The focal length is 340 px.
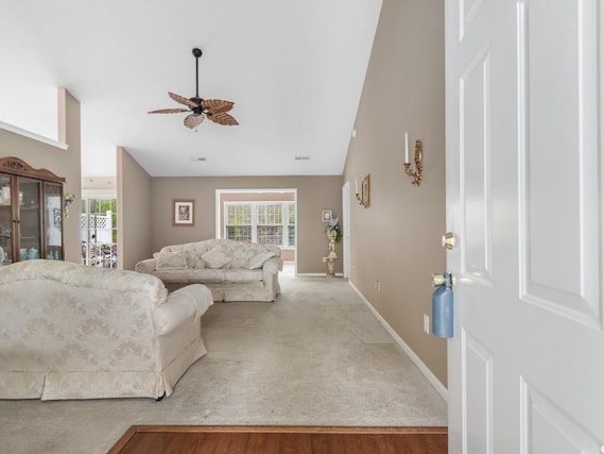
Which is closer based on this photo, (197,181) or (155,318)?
(155,318)

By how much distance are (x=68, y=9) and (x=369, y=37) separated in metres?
3.31

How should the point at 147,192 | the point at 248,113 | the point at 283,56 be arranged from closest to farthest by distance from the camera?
the point at 283,56
the point at 248,113
the point at 147,192

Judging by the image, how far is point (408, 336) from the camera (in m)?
2.78

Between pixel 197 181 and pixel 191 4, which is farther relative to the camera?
pixel 197 181

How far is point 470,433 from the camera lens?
0.91 m

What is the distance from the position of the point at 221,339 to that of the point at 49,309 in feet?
5.16

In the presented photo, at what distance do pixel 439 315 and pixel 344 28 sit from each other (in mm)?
3909

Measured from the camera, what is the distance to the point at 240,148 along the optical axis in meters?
6.58

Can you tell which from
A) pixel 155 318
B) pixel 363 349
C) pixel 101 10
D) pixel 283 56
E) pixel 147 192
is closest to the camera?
pixel 155 318

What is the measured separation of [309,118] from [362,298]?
10.0ft

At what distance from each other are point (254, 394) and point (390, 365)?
3.57ft

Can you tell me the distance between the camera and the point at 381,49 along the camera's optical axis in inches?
146

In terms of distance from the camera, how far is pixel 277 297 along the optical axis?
5302 mm

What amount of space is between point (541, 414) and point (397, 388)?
5.96ft

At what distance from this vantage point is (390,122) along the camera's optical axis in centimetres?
336

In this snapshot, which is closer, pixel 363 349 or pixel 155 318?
pixel 155 318

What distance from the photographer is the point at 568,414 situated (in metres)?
0.54

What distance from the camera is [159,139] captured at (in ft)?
20.6

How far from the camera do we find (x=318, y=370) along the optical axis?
99.5 inches

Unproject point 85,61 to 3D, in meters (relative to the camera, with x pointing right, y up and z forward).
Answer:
(-2.71, 2.07, 4.18)

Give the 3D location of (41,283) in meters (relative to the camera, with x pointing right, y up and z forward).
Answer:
(-1.52, -0.33, 1.95)

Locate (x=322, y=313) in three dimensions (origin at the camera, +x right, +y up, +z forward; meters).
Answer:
(0.26, -1.09, 4.26)
